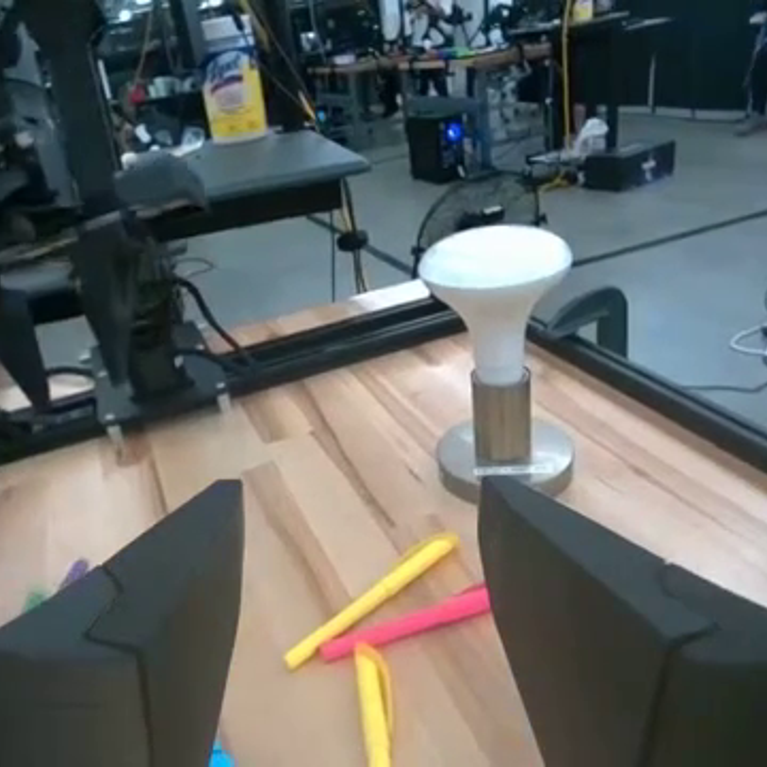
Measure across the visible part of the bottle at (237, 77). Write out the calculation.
Real size: about 10.5 cm
Edges: (202, 84), (259, 74)
Size in pixels = sqrt((259 - 202)^2 + (84 - 74)^2) = 58 px
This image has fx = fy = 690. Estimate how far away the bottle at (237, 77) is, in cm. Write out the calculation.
Depth = focal length * real size / size in pixels = 690 * 10.5 / 58 = 124.9 cm
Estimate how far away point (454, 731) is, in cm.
33.2
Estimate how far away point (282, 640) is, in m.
0.400
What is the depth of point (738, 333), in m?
2.385
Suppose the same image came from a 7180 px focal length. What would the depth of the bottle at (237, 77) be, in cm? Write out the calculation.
Depth = focal length * real size / size in pixels = 7180 * 10.5 / 58 = 1299.8 cm
